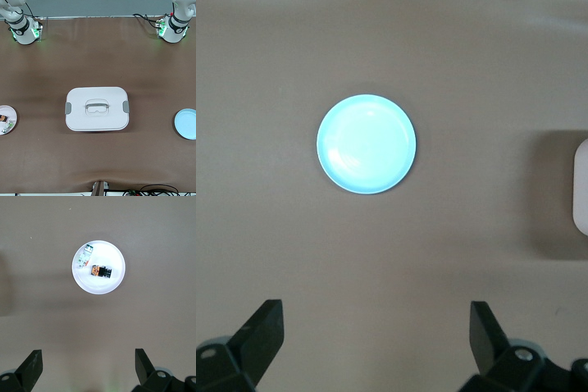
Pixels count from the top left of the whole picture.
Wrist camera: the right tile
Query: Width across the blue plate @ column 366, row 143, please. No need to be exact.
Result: 19 cm.
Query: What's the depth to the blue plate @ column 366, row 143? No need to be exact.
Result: 60 cm.
